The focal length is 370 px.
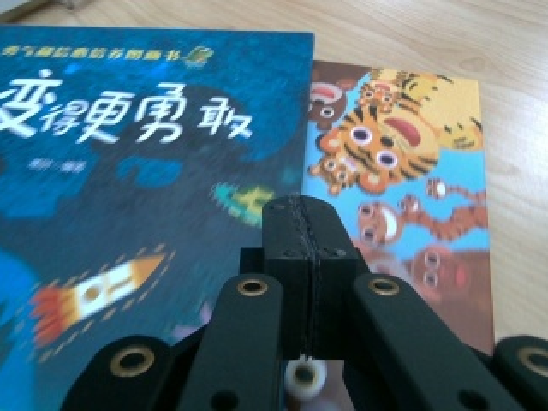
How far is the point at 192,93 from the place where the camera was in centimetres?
16.2

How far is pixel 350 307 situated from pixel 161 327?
0.062 meters

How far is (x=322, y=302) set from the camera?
7.5 centimetres

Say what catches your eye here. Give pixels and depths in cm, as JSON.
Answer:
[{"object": "tiger book", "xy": [408, 180], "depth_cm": 14.2}]

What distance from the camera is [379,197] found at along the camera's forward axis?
13.9cm

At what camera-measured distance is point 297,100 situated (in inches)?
6.21

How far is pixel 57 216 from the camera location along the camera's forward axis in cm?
13.0

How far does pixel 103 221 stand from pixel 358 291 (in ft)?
0.317

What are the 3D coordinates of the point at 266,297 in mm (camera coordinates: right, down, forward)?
(-1, 16, 65)

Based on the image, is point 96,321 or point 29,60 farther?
point 29,60

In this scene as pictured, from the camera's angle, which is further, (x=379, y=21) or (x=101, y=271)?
(x=379, y=21)

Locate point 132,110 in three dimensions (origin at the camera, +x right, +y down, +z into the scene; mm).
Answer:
(-61, -41, 157)

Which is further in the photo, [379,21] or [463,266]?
[379,21]

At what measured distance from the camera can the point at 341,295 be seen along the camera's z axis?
7.5cm

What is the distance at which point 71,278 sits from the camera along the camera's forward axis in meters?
0.117

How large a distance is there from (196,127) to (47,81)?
0.265 feet

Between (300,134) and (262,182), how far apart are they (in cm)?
2.7

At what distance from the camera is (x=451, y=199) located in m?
0.138
